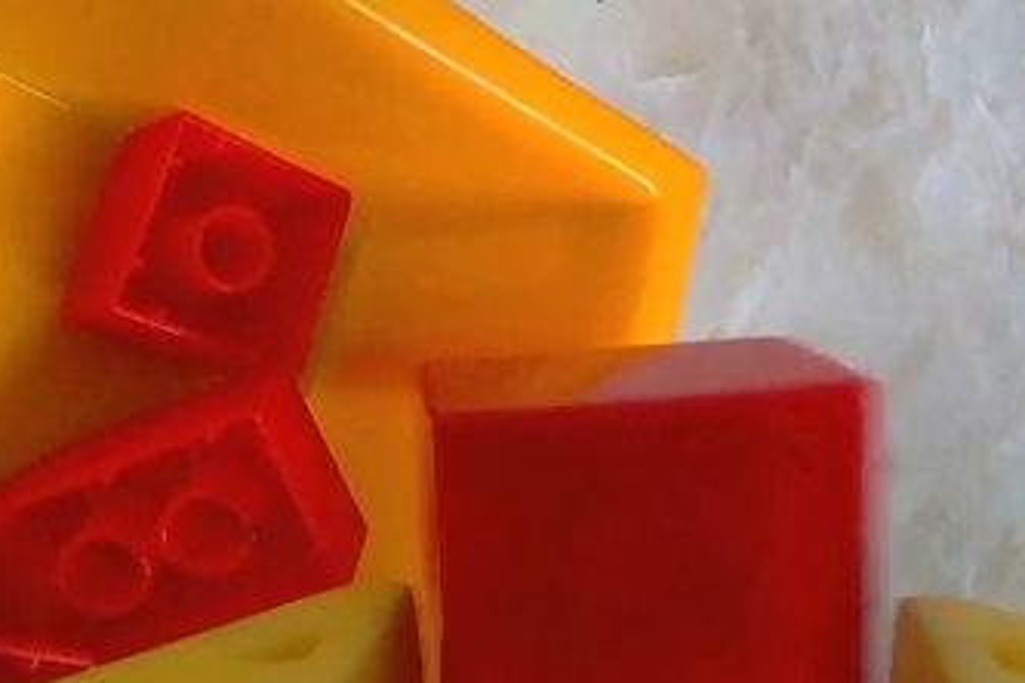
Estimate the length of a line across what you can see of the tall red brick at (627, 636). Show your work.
Actual span ~ 2.8 cm
Edge pixels: (441, 636), (869, 636)
Span in the image = 869 - 441 = 428 px
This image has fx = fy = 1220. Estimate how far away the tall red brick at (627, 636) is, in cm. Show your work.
Distance from the camera = focal length * actual span / span in the image = 1220 * 2.8 / 428 = 8.0 cm
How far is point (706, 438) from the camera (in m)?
0.08
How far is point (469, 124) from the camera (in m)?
0.16
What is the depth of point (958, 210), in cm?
38.7
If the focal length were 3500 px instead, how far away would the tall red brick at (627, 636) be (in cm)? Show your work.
Distance from the camera = focal length * actual span / span in the image = 3500 * 2.8 / 428 = 22.9 cm
